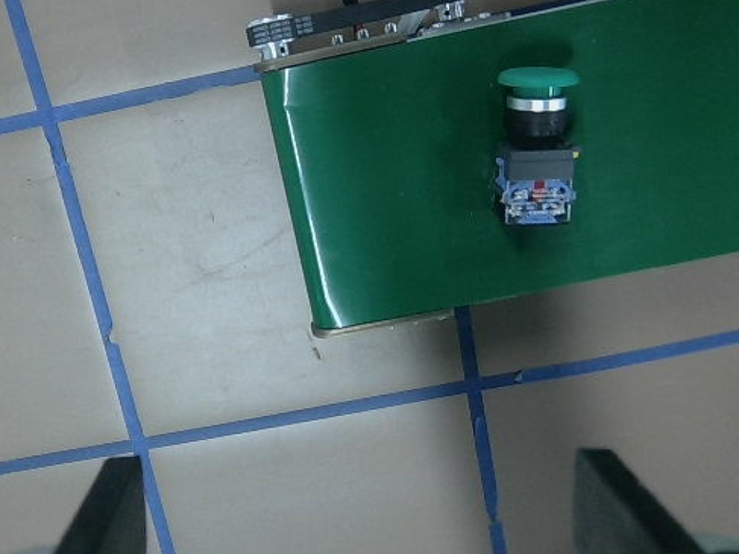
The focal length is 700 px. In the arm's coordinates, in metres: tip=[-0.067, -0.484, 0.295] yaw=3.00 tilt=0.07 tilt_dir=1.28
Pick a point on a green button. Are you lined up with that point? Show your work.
Green button: at (531, 82)
Spot straight below the gripper: (328, 240)
Error right in the picture ≈ 0.103 m
Error up in the picture ≈ 0.084 m
Picture right, in the arm's axes = (cos(yaw), sin(yaw)) = (cos(3.00), sin(3.00)) = (-0.990, 0.141)
Picture up, in the arm's axes = (-sin(yaw), cos(yaw)) = (-0.141, -0.990)
Move = error right × picture right + error up × picture up = 0.103 × (-0.990, 0.141) + 0.084 × (-0.141, -0.990) = (-0.114, -0.069) m
Goal = tip + move = (-0.067, -0.484) + (-0.114, -0.069) = (-0.181, -0.553) m
Distance to move = √((-0.114)² + (-0.069)²) = 0.133 m
Lined up (within 0.02 m)? 0.133 ≥ 0.02, so no
